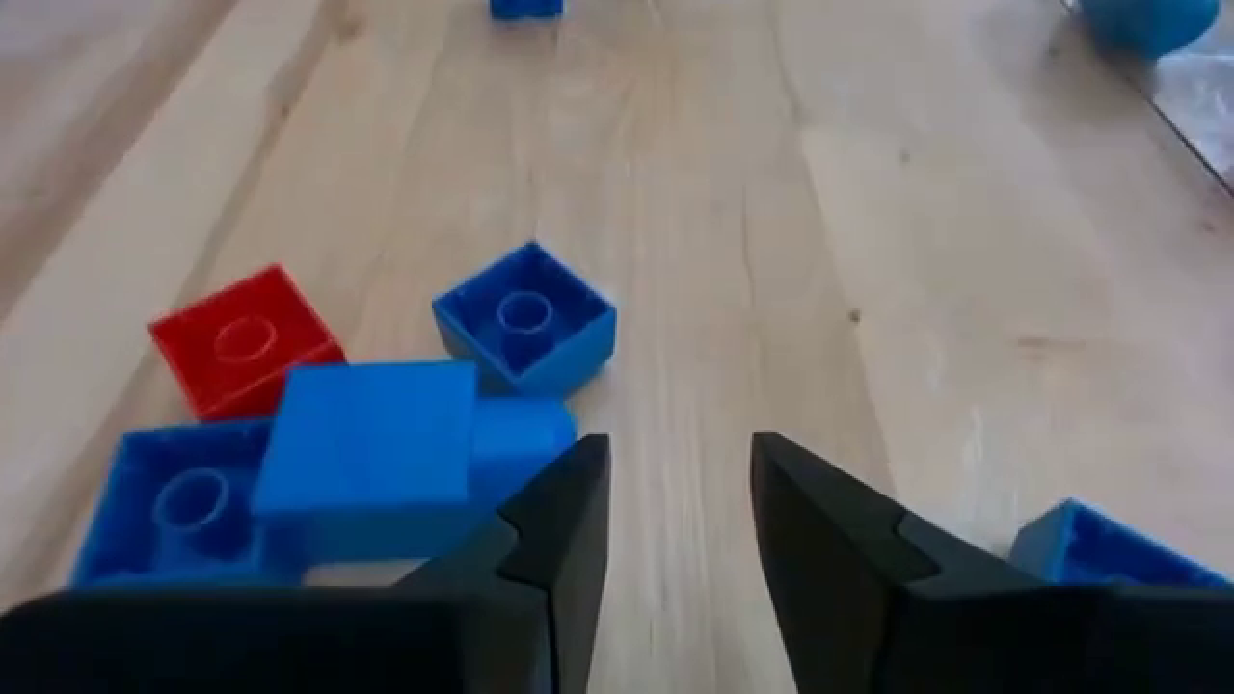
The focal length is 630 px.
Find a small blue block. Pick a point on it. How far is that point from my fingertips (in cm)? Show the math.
Where the fingertips would meet: at (679, 456), depth ≈ 10.9 cm
Small blue block: at (525, 319), depth ≈ 15.4 cm
Ahead = object depth - fingertip depth = 15.4 - 10.9 = 4.5 cm
Right of the fingertips ≈ -3.4 cm
Down from the fingertips ≈ -2.6 cm
Straight-line distance = √(ahead² + right² + down²) = √(4.5² + (-3.4)² + (-2.6)²) = 6.2 cm
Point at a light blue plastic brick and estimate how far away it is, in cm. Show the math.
Location: (361, 484)
Edge pixels: (265, 463), (467, 463)
Size in pixels = 467 - 265 = 202 px
Actual size ≈ 3.7 cm
Distance from the camera = focal length × actual size / size in pixels = 630 × 3.7 / 202 = 11.5 cm
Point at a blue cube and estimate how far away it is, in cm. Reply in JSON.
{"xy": [178, 533], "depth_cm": 11.8}
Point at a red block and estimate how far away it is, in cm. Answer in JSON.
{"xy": [251, 330], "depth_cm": 14.5}
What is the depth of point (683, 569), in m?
0.14
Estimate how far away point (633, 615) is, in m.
0.13
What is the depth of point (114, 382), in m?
0.16
